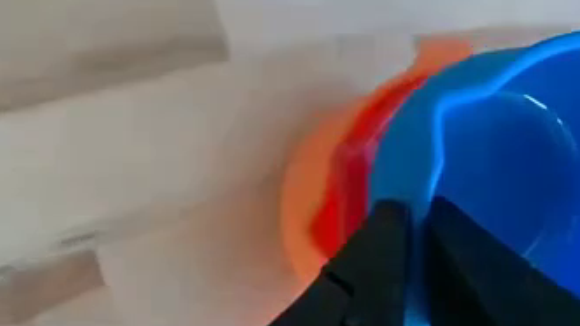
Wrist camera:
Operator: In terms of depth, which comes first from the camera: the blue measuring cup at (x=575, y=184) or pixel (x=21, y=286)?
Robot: The blue measuring cup at (x=575, y=184)
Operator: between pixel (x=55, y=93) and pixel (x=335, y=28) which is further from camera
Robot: Pixel (x=335, y=28)
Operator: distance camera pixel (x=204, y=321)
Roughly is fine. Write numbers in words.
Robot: One hundred eighty-seven millimetres
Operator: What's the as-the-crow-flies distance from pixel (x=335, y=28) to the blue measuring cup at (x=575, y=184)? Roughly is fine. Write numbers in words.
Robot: One hundred one millimetres
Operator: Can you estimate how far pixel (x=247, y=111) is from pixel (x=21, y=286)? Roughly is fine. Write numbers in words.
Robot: Eighty-three millimetres
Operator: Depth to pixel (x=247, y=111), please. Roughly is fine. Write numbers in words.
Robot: One hundred ninety-three millimetres
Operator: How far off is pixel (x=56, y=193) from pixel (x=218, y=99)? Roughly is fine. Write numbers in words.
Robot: Fifty-five millimetres
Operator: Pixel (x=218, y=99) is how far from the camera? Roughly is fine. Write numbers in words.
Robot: One hundred ninety millimetres
